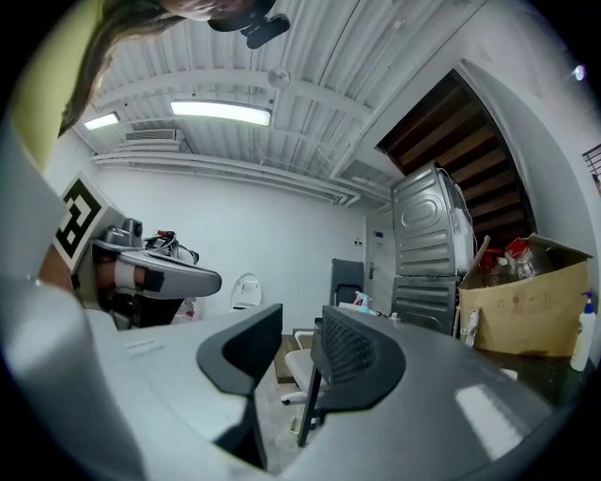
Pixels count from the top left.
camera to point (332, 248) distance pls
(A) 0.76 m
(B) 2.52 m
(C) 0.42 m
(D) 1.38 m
B

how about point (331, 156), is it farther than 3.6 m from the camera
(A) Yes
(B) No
B

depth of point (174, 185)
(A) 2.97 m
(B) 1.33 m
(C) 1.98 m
C

